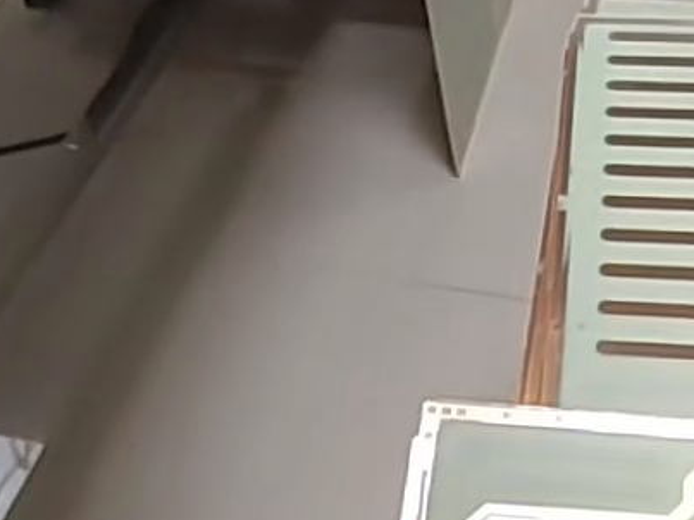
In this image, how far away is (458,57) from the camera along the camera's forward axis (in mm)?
1113

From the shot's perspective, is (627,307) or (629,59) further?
(629,59)

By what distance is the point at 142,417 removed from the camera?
107.9 centimetres

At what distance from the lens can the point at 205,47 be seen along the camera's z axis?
1.255 meters

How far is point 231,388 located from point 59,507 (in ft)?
0.582

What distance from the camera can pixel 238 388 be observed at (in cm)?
110.9

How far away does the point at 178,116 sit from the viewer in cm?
123.3

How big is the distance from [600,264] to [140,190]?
2.728ft

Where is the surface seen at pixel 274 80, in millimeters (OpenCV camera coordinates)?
(-94, -234, 1464)

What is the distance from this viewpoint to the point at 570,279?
447 millimetres

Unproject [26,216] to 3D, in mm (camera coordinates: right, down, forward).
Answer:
(-283, -42, 1049)

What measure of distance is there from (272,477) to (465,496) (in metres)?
0.750

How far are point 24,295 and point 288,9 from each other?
1.787ft

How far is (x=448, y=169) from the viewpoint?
1.181 metres

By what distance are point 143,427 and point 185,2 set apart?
0.467 m

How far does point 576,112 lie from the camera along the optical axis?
0.509m

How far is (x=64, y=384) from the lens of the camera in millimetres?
1094

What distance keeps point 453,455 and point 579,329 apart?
0.301 ft

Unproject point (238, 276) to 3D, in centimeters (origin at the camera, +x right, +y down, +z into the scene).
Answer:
(-10.7, 1.4, 115.8)
